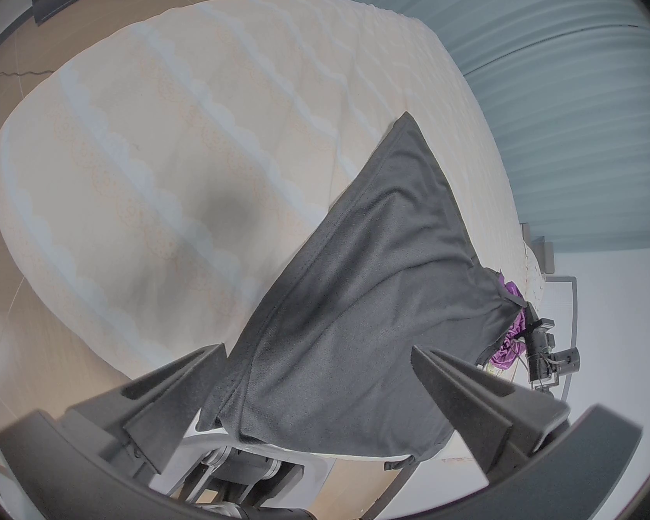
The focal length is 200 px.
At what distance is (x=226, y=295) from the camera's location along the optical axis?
128mm

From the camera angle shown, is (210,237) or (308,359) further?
(308,359)

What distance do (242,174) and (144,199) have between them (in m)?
0.071

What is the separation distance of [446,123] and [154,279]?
0.572 m

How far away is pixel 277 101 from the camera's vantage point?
0.150 metres

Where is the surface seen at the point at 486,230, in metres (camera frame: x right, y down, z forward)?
(0.453, -0.077, 0.472)

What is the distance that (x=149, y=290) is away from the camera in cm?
10.0

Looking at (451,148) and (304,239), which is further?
(451,148)

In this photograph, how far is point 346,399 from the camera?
0.178 meters

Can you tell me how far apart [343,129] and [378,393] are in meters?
0.296

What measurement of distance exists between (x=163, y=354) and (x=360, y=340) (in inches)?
6.45

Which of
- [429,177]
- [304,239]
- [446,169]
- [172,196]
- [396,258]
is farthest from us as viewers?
[446,169]

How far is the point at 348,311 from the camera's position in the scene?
0.177m

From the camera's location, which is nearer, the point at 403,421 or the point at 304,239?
the point at 304,239

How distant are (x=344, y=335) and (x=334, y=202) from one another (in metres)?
0.122

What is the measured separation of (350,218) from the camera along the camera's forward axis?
18.2 centimetres

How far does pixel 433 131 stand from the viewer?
31.7 centimetres

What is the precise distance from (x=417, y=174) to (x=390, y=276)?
0.468 ft

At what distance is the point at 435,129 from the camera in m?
0.325

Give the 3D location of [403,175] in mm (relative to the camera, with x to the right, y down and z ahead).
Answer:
(96, -101, 223)

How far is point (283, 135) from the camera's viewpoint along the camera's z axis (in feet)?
0.505

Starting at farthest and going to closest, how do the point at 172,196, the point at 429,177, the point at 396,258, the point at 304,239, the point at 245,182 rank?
the point at 429,177 → the point at 396,258 → the point at 304,239 → the point at 245,182 → the point at 172,196

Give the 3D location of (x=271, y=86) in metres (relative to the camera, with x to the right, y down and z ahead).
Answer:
(-0.048, -0.162, 0.146)
